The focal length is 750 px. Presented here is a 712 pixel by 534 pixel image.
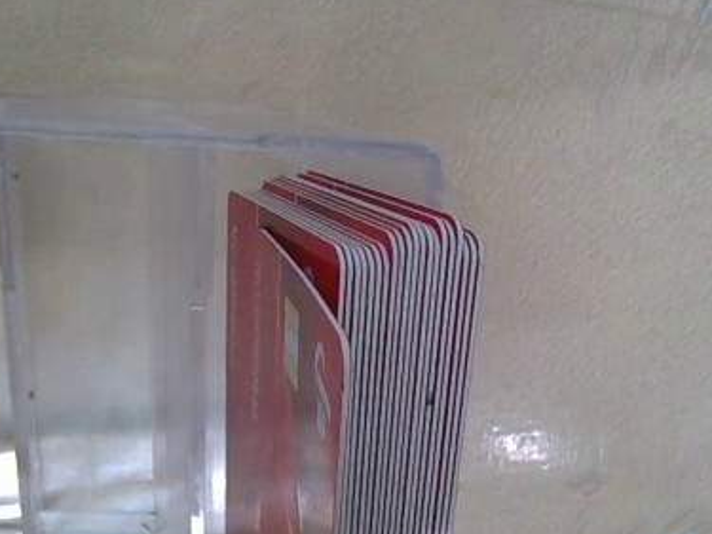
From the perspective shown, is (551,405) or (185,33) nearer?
(185,33)

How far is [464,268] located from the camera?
0.311ft

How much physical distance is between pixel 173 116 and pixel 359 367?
0.307 feet

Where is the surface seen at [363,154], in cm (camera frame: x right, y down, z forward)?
(0.2, -2.4, 16.9)

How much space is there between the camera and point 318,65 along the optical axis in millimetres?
164

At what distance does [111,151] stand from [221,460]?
0.078m

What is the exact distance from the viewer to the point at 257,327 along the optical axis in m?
0.128

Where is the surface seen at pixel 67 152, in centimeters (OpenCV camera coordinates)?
(-6.3, -2.5, 16.5)

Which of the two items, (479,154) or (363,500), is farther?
(479,154)

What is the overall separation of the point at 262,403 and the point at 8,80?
0.093 metres

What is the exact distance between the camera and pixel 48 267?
17.0 centimetres

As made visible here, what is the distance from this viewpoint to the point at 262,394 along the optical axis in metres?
0.126

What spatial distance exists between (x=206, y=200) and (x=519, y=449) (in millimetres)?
99

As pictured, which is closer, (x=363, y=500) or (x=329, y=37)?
(x=363, y=500)

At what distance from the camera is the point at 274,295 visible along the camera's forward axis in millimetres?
118

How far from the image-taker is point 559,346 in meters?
0.182

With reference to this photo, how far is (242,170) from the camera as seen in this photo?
0.168 metres

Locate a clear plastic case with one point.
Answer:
[86,324]
